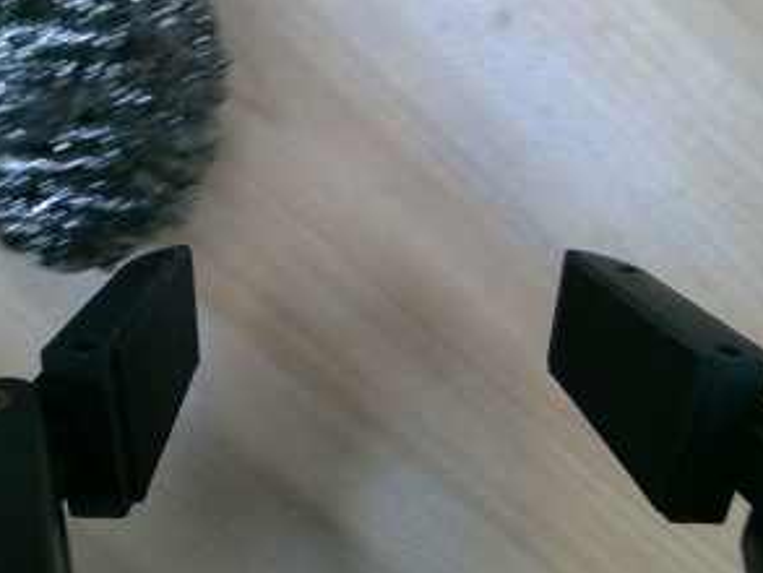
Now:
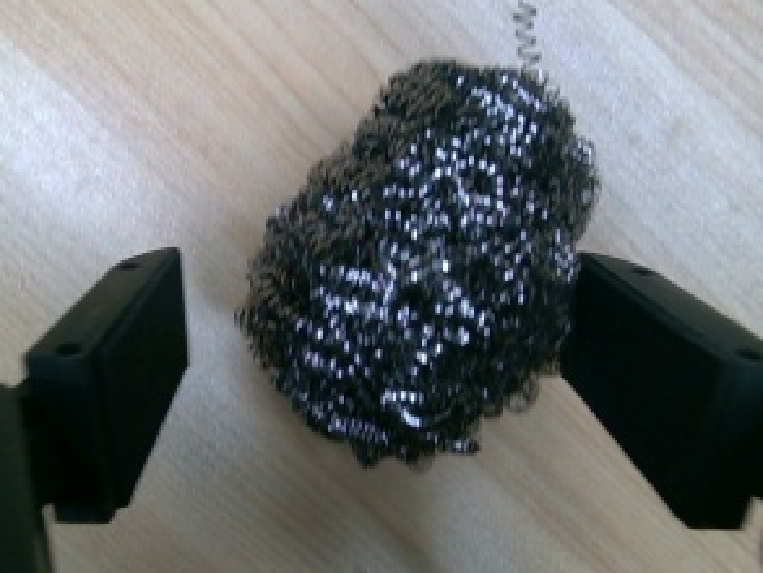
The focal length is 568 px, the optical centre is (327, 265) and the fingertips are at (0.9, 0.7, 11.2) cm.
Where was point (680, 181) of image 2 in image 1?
[386, 2]
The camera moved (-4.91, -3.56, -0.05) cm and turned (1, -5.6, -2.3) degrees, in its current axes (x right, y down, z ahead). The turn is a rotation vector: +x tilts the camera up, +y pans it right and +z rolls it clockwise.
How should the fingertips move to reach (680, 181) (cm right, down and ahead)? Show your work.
Match in image 1: (386, 2)
Lens distortion: small
With the camera's turn undone = (386, 2) rotated by (-1, 5.6, 2.3) degrees = (453, 14)
Shift in x = 453 - 680 = -227 px
Pixels from centre = 453 - 327 = 126 px
Depth = (focal length * move right - pixels from centre * move ahead) / shift = (568 * (-4.91) - 126 * (-0.05)) / (-227) = (-2788.88 - (-6.3)) / (-227) = -2782.58 / (-227) = 12.3 cm
Right of the camera = (x - centre x) * depth / focal length = (680 - 327) * 12.3 / 568 = 7.6 cm
Down from the camera = (y - centre y) * depth / focal length = (181 - 265) * 12.3 / 568 = -1.8 cm
Offset = (right, down, depth) - fingertips = (7.6, -1.8, 12.3) - (0.9, 0.7, 11.2) = (6.7, -2.5, 1.1) cm
Between the fingers? no
